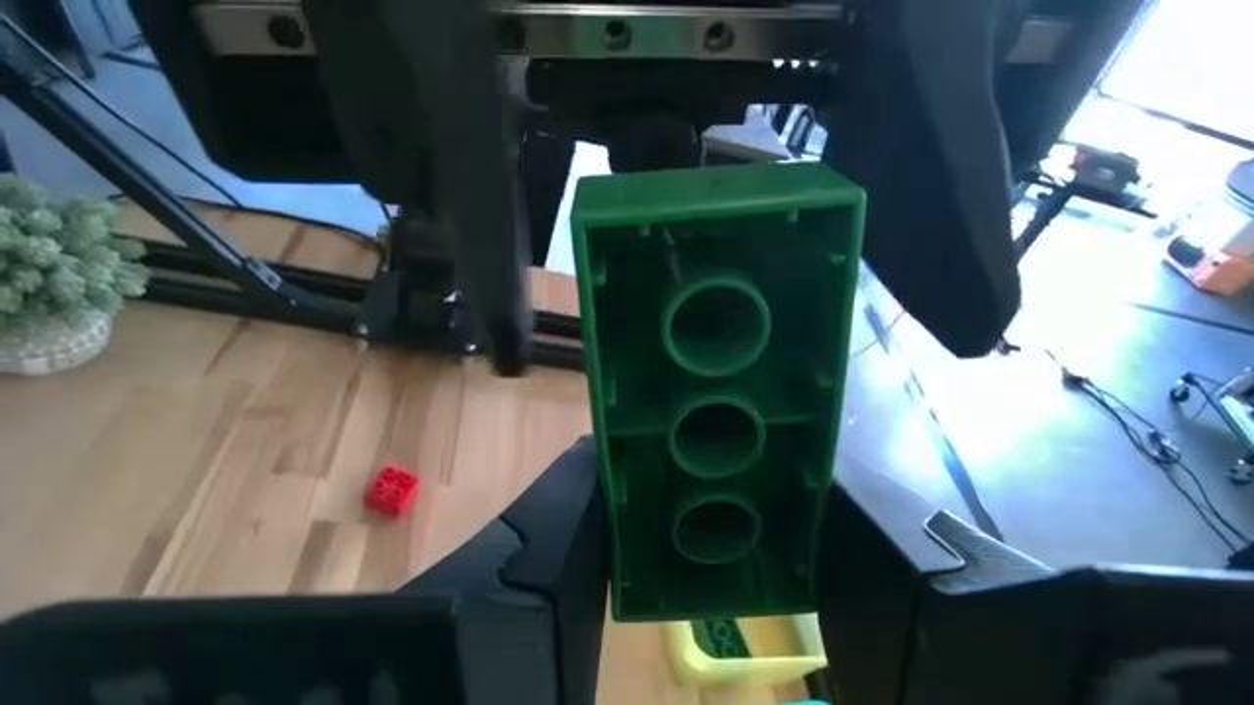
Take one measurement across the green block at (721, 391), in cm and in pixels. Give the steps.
Actual size ≈ 3.2 cm
Edges: (592, 399), (840, 385)
Apparent size = sqrt((840 - 592)^2 + (399 - 385)^2) = 248 px
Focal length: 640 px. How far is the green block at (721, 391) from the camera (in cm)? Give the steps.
Distance from the camera = focal length * actual size / apparent size = 640 * 3.2 / 248 = 8.3 cm
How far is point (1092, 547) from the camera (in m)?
2.11
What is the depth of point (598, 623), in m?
0.09
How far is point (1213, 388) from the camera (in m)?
3.18
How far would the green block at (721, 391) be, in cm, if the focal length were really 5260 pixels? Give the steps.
Distance from the camera = focal length * actual size / apparent size = 5260 * 3.2 / 248 = 67.9 cm
